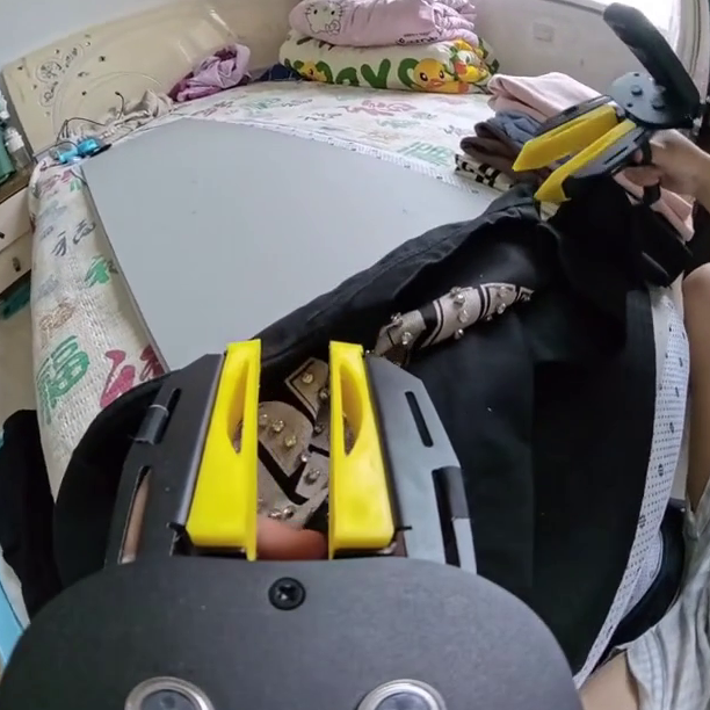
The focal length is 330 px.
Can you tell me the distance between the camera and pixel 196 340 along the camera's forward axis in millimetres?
294

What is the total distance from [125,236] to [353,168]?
1.397 ft

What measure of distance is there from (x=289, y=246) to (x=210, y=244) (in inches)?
4.62

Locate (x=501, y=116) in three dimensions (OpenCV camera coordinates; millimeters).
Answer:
(292, -427, 479)

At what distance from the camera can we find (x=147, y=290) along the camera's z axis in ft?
1.13

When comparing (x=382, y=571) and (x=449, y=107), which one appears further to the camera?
(x=449, y=107)

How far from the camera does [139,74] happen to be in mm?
1223

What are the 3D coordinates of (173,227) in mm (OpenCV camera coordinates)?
(-283, -203, 438)

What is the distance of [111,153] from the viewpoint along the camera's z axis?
85.7 cm

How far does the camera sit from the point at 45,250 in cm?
50.5

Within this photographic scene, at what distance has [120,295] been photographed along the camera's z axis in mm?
366

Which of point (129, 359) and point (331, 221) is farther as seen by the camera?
point (331, 221)

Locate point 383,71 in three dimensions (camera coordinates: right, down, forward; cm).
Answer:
(19.3, -128.9, 116.1)

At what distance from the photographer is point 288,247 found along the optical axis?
385 mm

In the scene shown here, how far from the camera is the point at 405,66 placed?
1.10 m

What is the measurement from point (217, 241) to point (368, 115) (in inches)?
30.17

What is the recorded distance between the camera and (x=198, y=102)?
1.30 metres

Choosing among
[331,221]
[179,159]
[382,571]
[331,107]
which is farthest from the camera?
[331,107]

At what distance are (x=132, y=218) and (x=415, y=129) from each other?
73.7 cm

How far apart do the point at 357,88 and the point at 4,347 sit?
2132mm

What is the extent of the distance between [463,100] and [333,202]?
3.822 feet

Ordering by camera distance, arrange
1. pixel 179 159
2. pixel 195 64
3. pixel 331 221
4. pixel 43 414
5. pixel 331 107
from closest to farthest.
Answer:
pixel 43 414, pixel 331 221, pixel 179 159, pixel 331 107, pixel 195 64

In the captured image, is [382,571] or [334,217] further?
[334,217]
